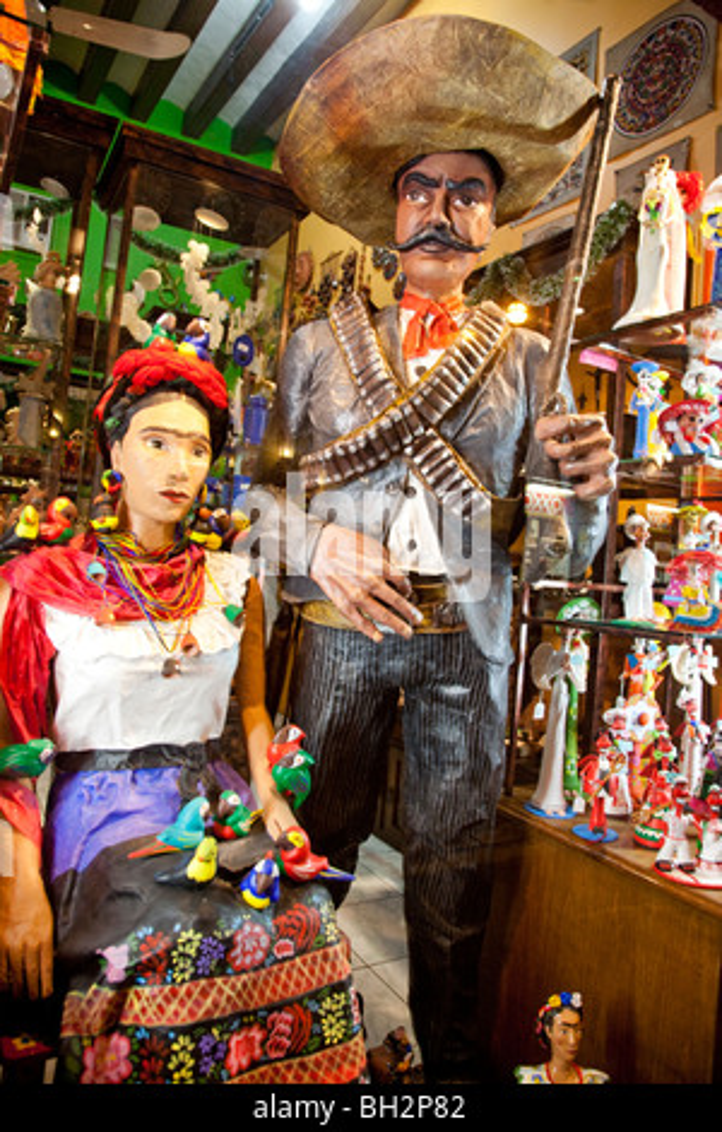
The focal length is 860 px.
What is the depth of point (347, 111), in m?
1.343
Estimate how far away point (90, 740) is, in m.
1.296
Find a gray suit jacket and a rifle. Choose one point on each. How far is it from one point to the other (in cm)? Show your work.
Gray suit jacket: pixel (381, 490), depth ~ 138.1 cm
Rifle: pixel (557, 360), depth ~ 129.1 cm
Gap across the image ~ 32.0 cm
Depth gap = 138.1 - 129.1 = 9.0 cm
Distance = sqrt(gap across the image**2 + depth gap**2) = sqrt(32.0**2 + 9.0**2) = 33.2 cm
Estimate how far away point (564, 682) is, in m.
1.848
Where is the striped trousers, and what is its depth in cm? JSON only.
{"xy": [431, 800], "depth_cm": 145.9}
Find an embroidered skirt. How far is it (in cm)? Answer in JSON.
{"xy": [184, 947], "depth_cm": 105.4}
